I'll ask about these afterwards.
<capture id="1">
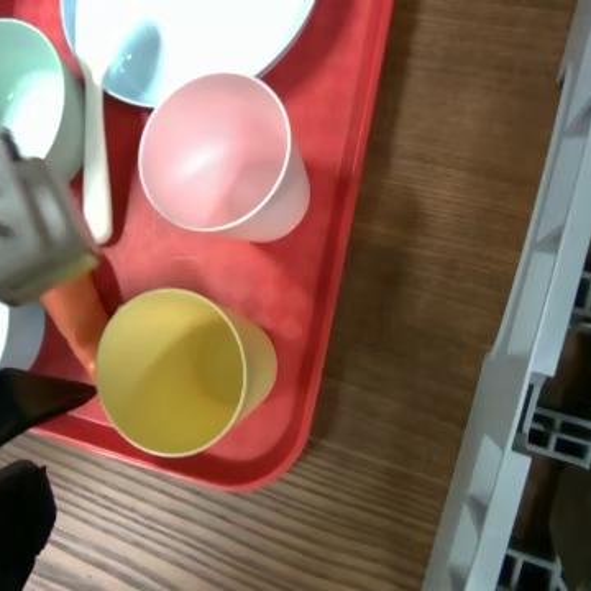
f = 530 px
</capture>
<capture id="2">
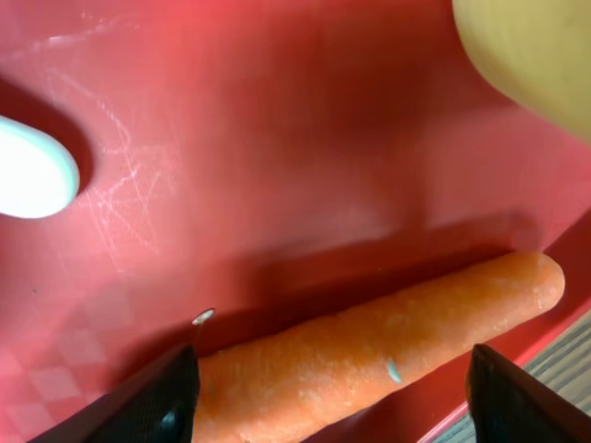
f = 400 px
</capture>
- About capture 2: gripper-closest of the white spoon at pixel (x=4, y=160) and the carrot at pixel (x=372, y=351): The carrot
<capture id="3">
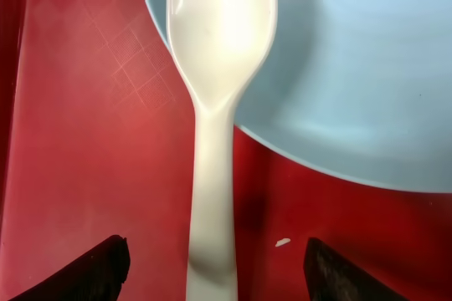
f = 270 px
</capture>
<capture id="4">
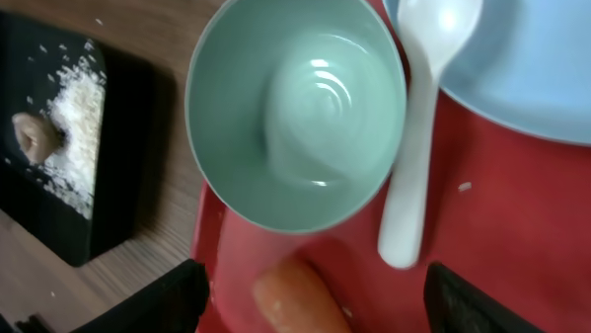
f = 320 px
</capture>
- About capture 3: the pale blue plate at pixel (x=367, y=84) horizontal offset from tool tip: Right: 2 in
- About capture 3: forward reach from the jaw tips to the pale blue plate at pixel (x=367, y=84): 1 in
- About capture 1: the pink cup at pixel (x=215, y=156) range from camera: 12 in
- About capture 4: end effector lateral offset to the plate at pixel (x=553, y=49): Right: 4 in
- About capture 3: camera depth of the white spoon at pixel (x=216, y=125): 4 in
